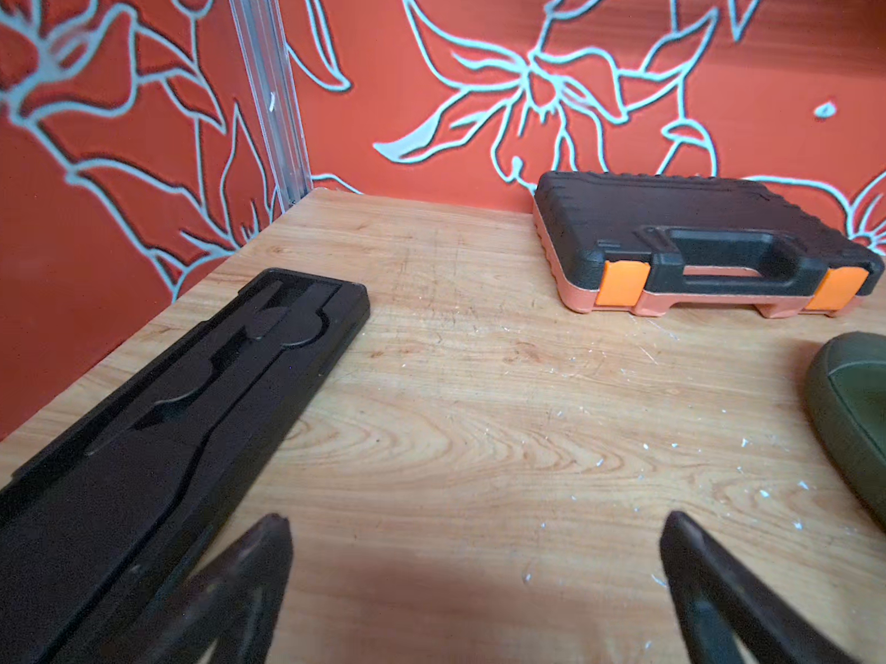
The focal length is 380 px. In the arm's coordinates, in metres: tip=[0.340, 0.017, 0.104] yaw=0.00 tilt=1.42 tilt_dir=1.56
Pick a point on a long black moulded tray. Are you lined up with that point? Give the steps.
Long black moulded tray: pixel (163, 416)
Going straight down, the gripper lands at: (462, 657)
Gap right in the image ≈ -0.165 m
Gap up in the image ≈ 0.089 m
Image right, in the arm's axes = (cos(yaw), sin(yaw)) = (cos(0.00), sin(0.00)) = (1.000, 0.000)
Image up, in the arm's axes = (-sin(yaw), cos(yaw)) = (0.000, 1.000)
Move = gap right · image right + gap up · image up = -0.165 · (1.000, 0.000) + 0.089 · (0.000, 1.000) = (-0.165, 0.089) m
Goal = tip + move = (0.340, 0.017) + (-0.165, 0.089) = (0.175, 0.106) m
Length of the move = √((-0.165)² + 0.089²) = 0.187 m
Lined up (within 0.02 m)? 0.187 ≥ 0.02, so no
